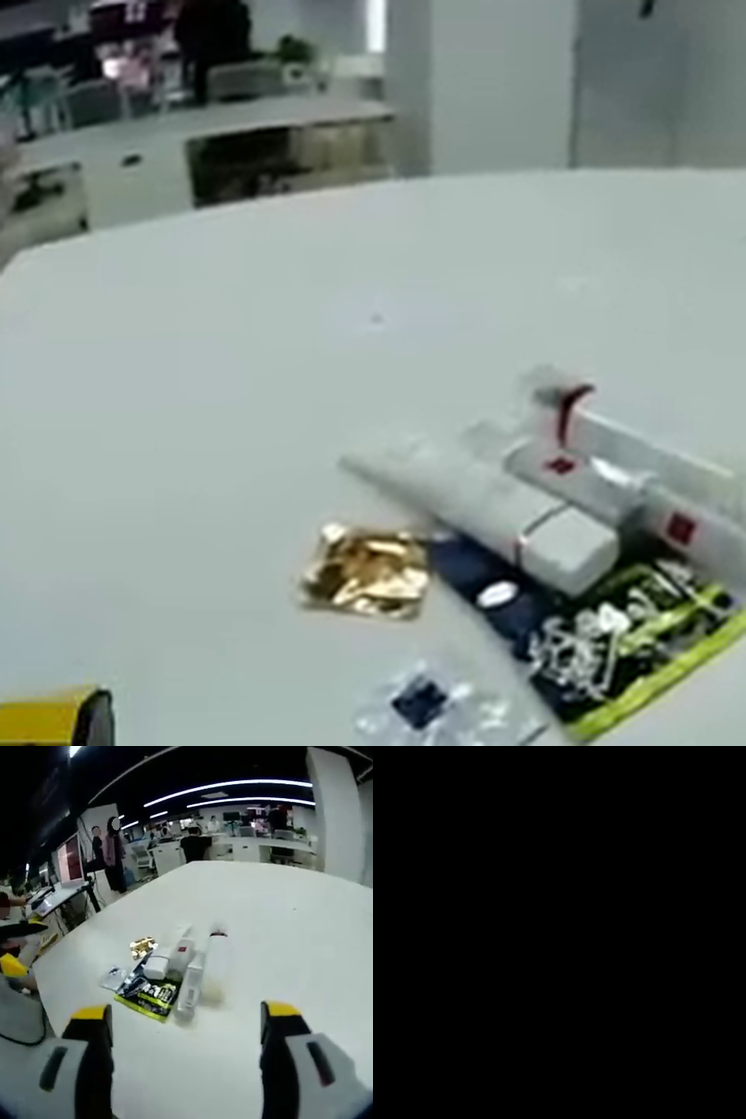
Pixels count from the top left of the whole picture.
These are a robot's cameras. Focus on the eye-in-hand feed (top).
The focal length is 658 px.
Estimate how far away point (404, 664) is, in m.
0.289
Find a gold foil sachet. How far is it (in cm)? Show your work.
Location: (369, 570)
Edge pixels: (308, 566), (429, 577)
Size in the image = √((429 − 308)² + (577 − 566)²) = 121 px
Physical size ≈ 6.5 cm
Depth = focal length × physical size / size in the image = 658 × 6.5 / 121 = 35.3 cm
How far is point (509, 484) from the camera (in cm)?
36.0
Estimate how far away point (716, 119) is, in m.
2.661
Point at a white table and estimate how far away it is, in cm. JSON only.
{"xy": [190, 400], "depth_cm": 48.2}
